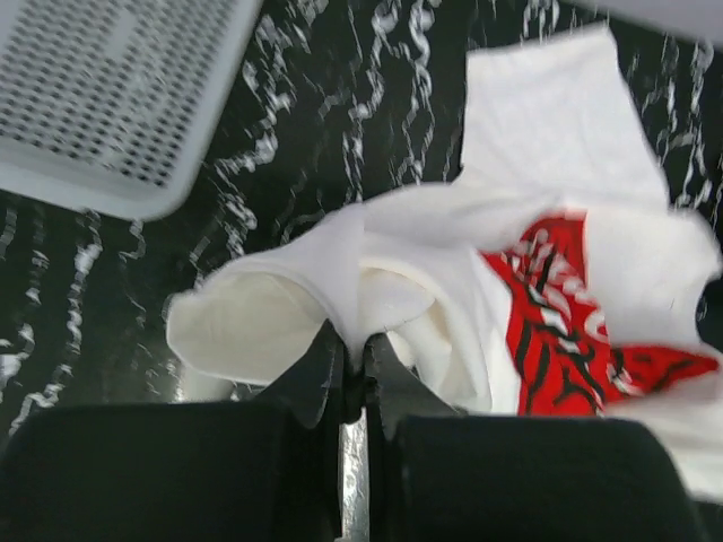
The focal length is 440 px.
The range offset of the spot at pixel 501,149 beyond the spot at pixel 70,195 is 0.16 meters.
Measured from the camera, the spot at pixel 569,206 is 0.47 meters away.
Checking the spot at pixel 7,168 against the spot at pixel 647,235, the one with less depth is the spot at pixel 7,168.
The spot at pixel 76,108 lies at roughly 0.40 meters from the camera.
